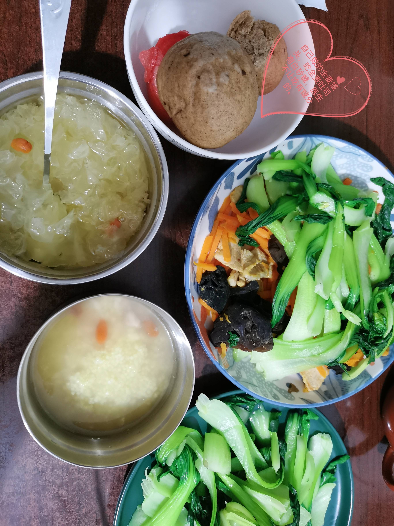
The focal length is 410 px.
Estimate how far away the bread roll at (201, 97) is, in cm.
33.5
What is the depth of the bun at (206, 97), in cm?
33.5
